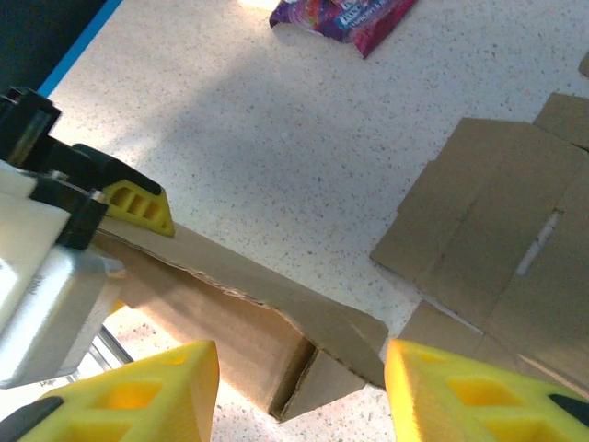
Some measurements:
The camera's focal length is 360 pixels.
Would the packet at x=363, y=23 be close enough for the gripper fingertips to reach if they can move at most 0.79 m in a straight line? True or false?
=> true
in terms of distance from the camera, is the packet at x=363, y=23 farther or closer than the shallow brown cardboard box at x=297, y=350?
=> farther
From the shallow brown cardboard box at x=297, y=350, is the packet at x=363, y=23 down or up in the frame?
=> up
